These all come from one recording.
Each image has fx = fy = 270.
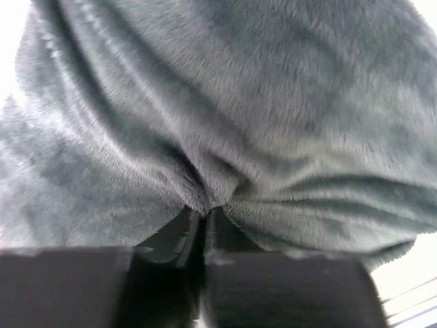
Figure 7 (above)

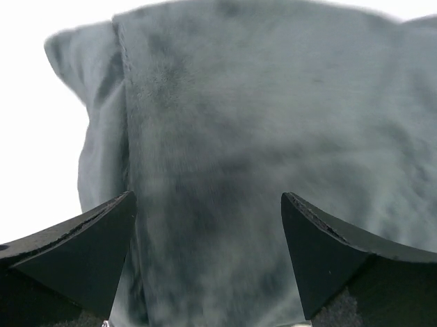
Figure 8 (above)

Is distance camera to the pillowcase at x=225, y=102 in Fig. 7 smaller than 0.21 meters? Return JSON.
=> {"estimate": true}
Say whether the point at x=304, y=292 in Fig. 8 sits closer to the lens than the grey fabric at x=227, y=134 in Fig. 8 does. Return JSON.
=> {"estimate": true}
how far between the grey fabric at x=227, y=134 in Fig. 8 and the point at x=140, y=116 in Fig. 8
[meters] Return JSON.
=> {"estimate_m": 0.068}
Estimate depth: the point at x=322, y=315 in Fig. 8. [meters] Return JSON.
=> {"estimate_m": 0.091}
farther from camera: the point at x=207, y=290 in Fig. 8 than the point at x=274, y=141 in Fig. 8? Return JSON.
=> {"estimate": false}
